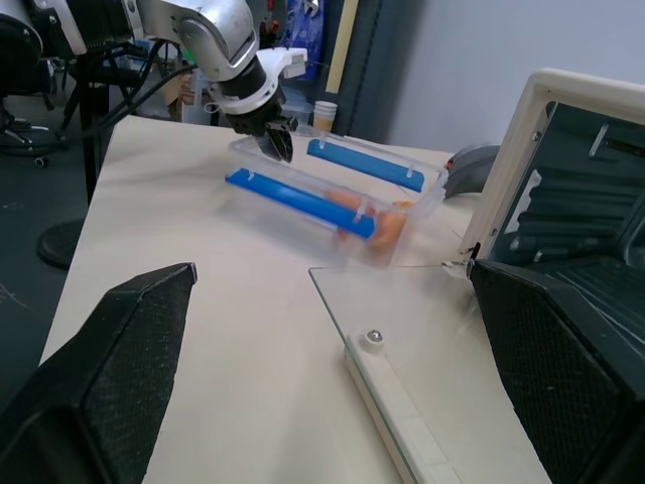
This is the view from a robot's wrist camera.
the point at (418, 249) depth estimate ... 16.7 in
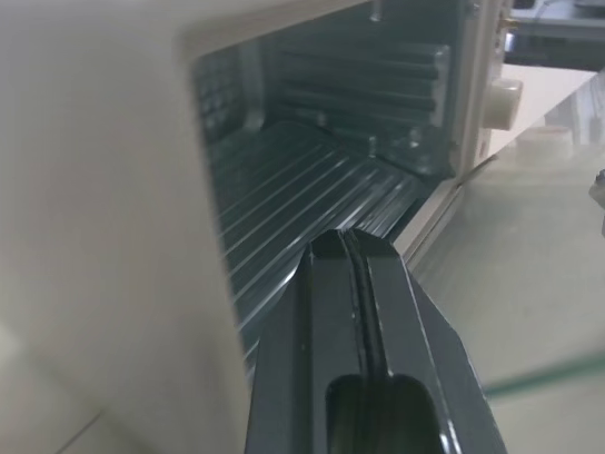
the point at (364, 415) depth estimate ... 2.4 in
